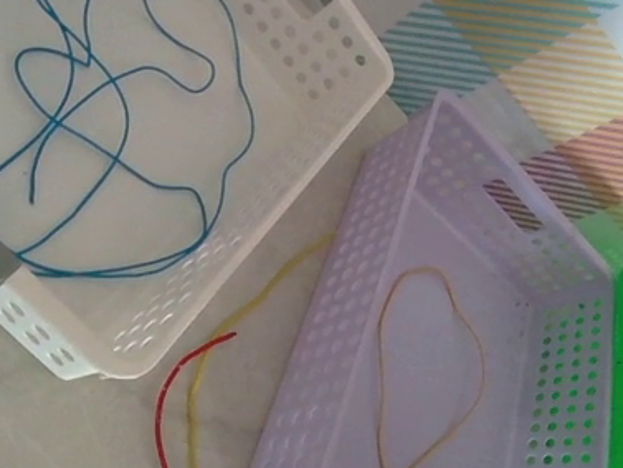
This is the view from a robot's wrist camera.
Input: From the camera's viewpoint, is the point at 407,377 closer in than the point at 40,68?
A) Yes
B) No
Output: B) No
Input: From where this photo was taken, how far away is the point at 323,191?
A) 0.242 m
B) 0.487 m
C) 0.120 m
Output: B) 0.487 m
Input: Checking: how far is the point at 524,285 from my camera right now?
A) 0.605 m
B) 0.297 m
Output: A) 0.605 m
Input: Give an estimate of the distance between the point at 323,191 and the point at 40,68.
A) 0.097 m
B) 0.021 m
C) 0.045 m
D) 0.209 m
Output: D) 0.209 m
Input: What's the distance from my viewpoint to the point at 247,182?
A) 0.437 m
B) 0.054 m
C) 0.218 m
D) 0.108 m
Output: A) 0.437 m
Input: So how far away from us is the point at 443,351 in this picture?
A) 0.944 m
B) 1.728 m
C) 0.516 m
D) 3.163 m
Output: C) 0.516 m
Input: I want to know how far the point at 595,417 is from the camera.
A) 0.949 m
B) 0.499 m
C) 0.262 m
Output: B) 0.499 m
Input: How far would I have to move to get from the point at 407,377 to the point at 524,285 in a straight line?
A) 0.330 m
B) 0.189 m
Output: B) 0.189 m
